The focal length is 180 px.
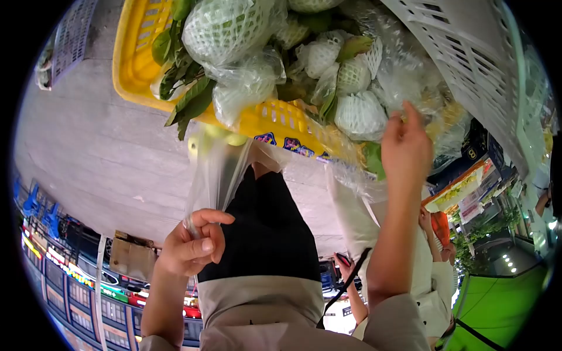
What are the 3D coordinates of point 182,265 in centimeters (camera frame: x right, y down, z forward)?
(-15.7, 13.2, 20.9)

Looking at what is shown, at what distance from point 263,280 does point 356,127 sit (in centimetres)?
37.6

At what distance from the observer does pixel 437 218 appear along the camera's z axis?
83.6cm

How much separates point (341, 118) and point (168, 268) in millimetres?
405

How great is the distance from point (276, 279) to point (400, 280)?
0.268 m

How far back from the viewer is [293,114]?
13.58 inches

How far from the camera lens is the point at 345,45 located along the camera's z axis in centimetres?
24.0

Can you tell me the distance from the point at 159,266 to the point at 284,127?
0.324 metres

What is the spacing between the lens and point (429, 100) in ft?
0.776

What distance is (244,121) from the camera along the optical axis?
0.269 meters

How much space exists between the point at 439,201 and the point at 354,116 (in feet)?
3.479

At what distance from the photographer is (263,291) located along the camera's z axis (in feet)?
1.115

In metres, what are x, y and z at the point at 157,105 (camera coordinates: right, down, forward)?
(-0.188, -0.102, 0.192)

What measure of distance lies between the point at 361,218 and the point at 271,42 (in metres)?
0.690

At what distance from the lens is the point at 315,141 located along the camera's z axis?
333 mm

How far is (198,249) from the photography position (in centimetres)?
19.4

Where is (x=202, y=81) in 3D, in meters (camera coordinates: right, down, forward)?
(-0.105, -0.116, 0.180)

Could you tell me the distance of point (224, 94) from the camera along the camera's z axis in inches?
7.85
